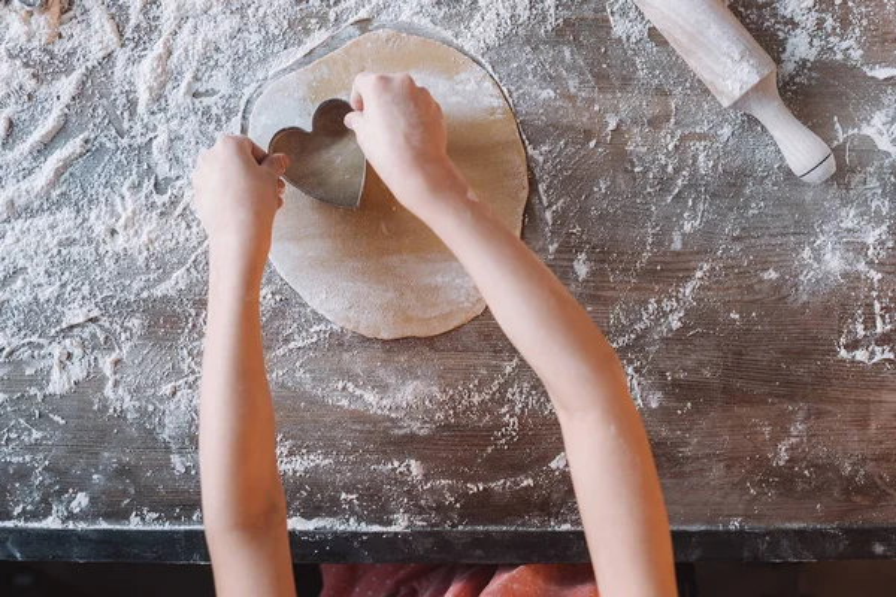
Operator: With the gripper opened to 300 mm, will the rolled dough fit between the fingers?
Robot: Yes.
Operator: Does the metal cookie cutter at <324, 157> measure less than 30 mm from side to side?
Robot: No.
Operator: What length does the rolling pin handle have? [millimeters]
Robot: 76
